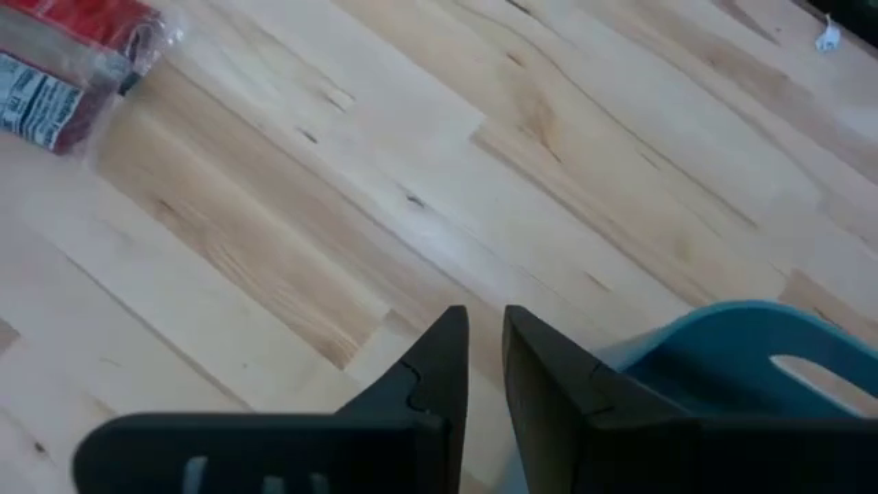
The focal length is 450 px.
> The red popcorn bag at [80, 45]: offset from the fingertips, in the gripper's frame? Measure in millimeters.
Left: 232mm, up: 78mm and forward: 200mm
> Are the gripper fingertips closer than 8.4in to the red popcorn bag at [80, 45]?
No
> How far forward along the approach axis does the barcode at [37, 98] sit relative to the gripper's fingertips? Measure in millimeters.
Approximately 165mm
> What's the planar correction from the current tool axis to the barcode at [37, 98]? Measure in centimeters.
Left: 23.7cm and up: 4.9cm
